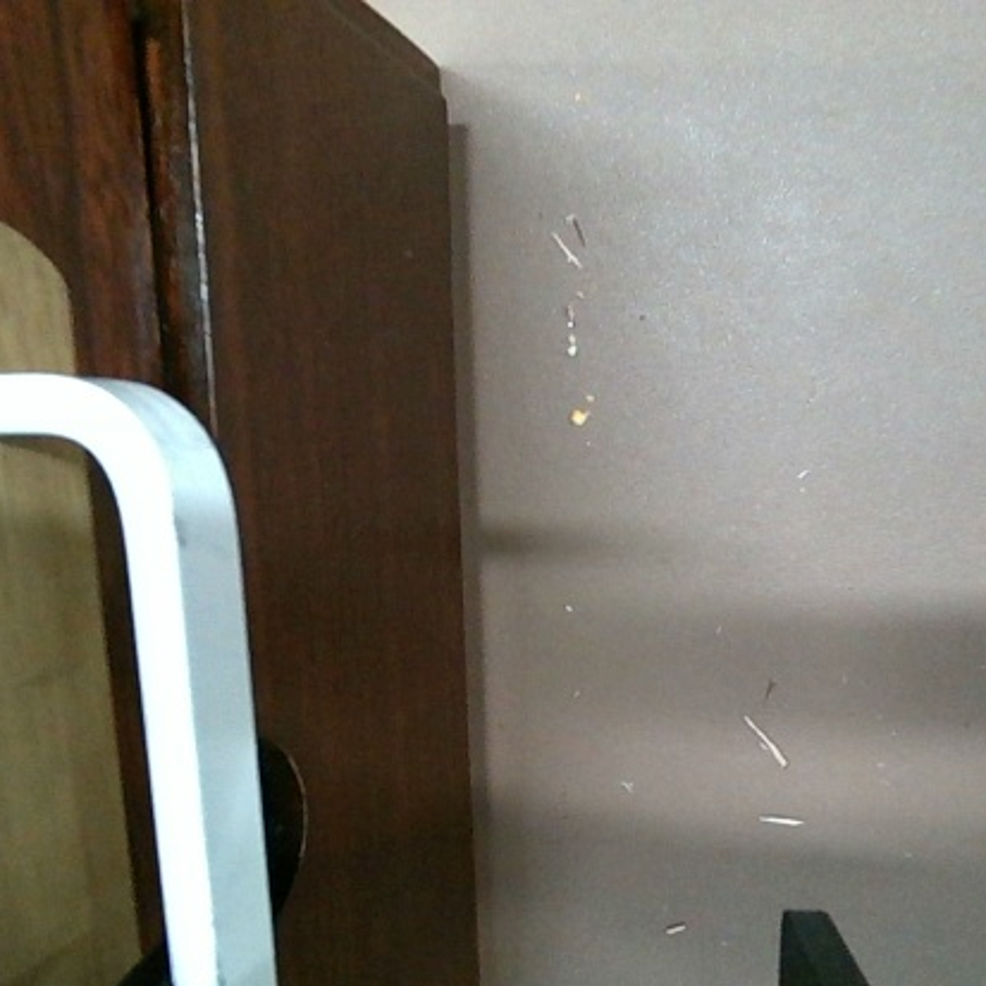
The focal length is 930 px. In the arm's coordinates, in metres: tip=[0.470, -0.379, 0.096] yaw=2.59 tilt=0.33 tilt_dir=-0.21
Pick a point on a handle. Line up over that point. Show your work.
Handle: pixel (161, 464)
Going straight down, the gripper lands at: (643, 733)
Offset right in the image ≈ -0.022 m
Offset up in the image ≈ 0.086 m
Image right, in the arm's axes = (cos(yaw), sin(yaw)) = (cos(2.59), sin(2.59)) = (-0.852, 0.524)
Image up, in the arm's axes = (-sin(yaw), cos(yaw)) = (-0.524, -0.852)
Move = offset right × image right + offset up × image up = -0.022 × (-0.852, 0.524) + 0.086 × (-0.524, -0.852) = (-0.026, -0.085) m
Goal = tip + move = (0.470, -0.379) + (-0.026, -0.085) = (0.444, -0.464) m
Length of the move = √((-0.026)² + (-0.085)²) = 0.089 m
Already lined up (within 0.02 m)? 0.089 ≥ 0.02, so no
